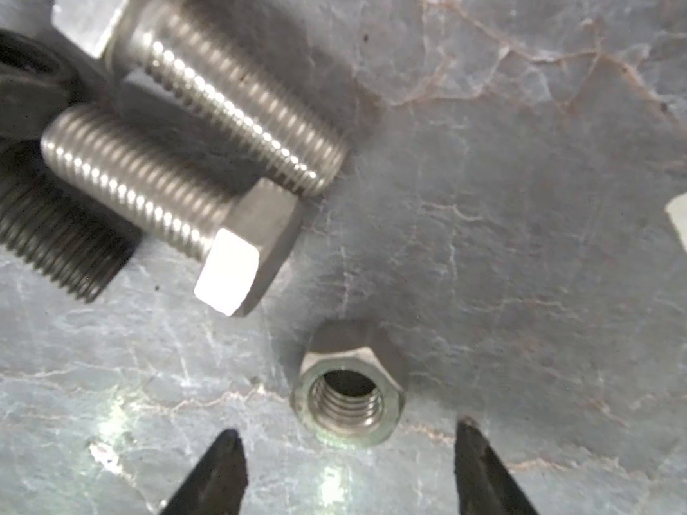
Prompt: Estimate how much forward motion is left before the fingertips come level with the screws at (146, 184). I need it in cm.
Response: 1.4 cm.

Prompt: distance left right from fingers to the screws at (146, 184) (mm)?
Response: Left: 41 mm.

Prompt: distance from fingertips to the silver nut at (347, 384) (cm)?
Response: 1.7 cm.

